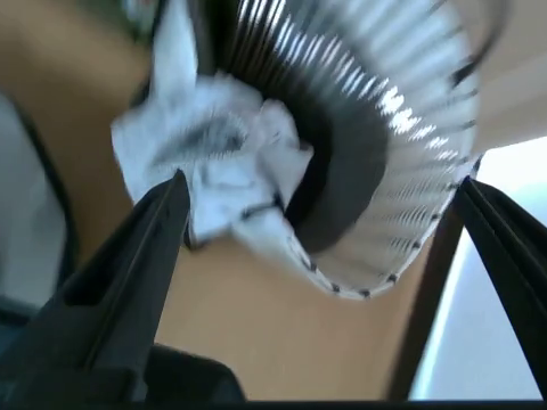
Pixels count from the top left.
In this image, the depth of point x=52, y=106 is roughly sixty-six centimetres.
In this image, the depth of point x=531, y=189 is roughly seventy-six centimetres.
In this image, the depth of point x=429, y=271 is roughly ninety-two centimetres.
